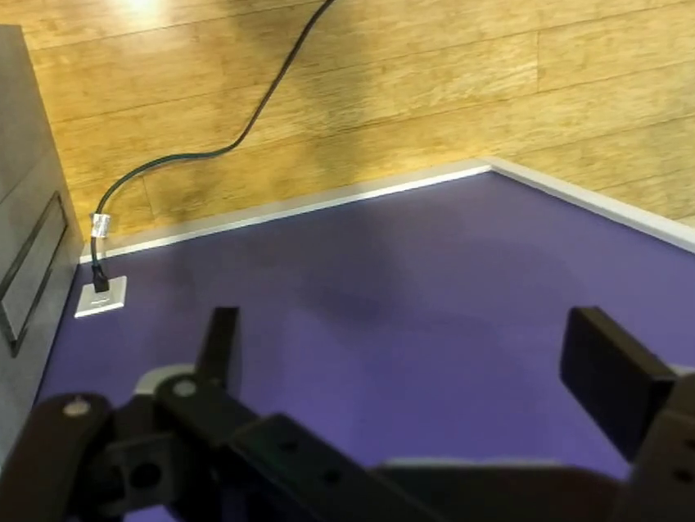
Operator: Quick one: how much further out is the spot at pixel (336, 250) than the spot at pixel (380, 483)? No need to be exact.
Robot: about 40 inches
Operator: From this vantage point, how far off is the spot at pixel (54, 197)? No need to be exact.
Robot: about 43 inches
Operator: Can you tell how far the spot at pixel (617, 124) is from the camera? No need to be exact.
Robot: about 62 inches
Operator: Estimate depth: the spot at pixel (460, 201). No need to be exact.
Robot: about 49 inches
